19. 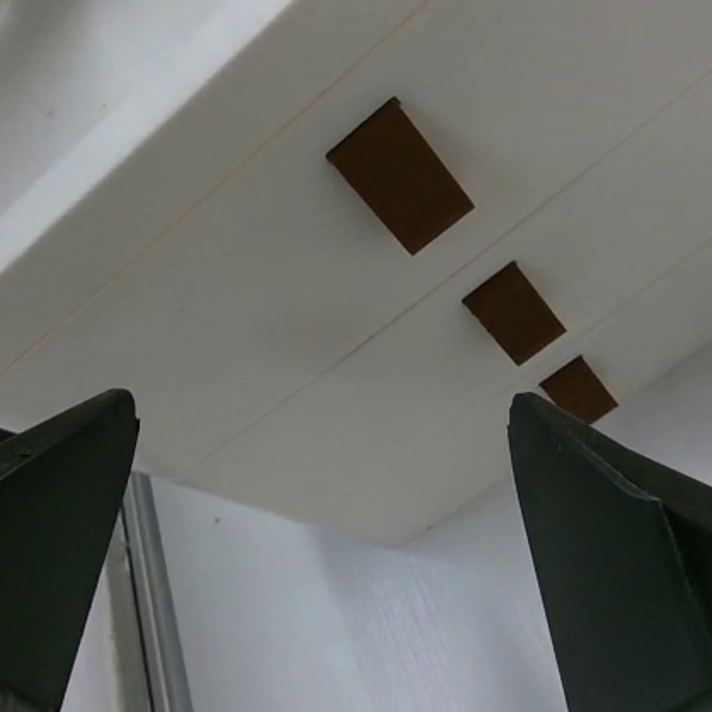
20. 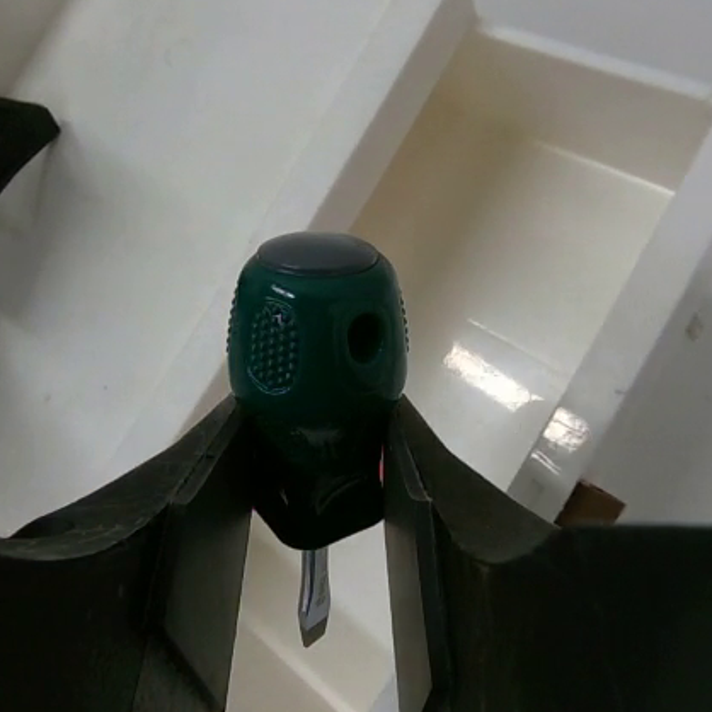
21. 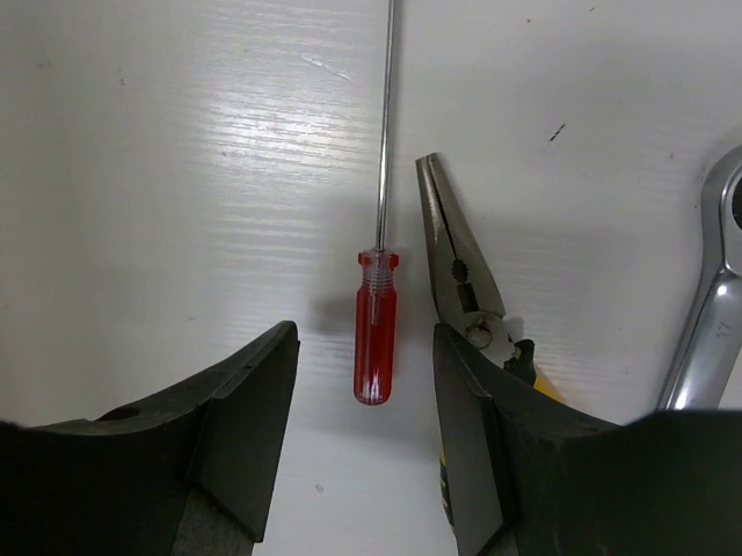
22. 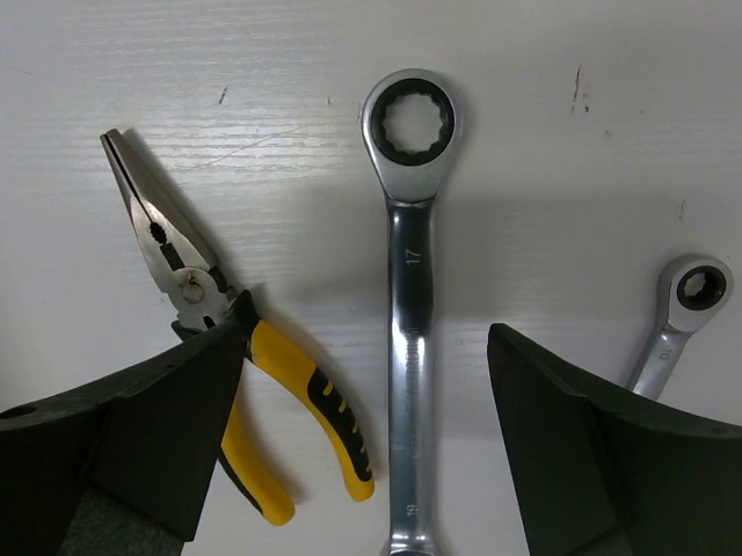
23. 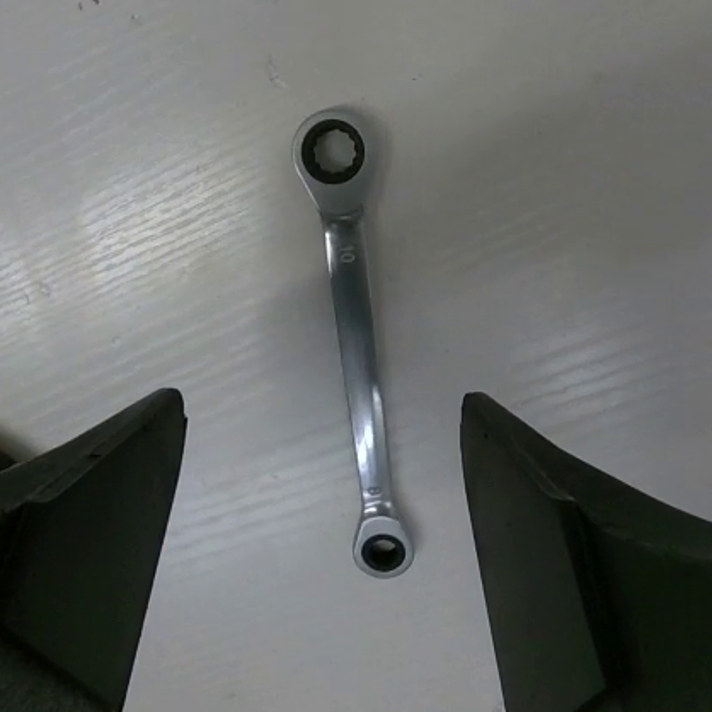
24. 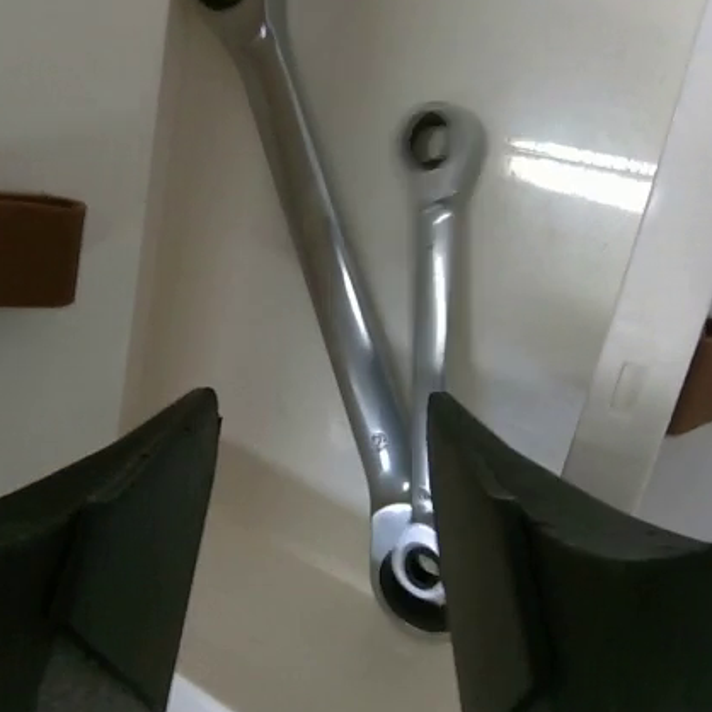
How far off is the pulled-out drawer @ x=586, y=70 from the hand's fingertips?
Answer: 4.5 inches
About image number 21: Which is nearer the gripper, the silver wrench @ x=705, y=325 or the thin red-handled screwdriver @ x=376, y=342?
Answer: the thin red-handled screwdriver
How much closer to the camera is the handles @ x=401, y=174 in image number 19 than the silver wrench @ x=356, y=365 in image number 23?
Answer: 1.4 inches
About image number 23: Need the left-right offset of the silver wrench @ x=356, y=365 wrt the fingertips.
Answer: right by 0.3 inches
